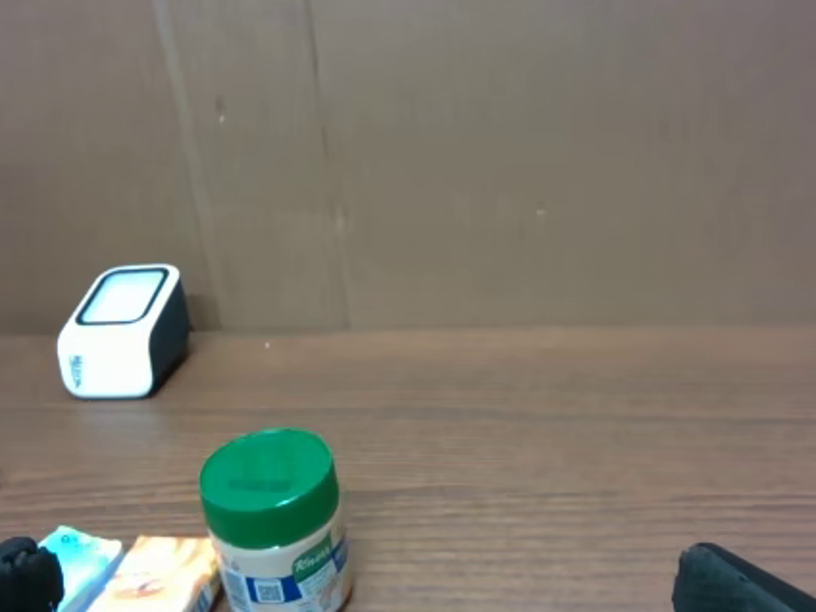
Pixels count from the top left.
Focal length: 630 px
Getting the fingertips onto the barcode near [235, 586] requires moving 0.069 meters left, 0.159 meters down and 0.151 meters forward.
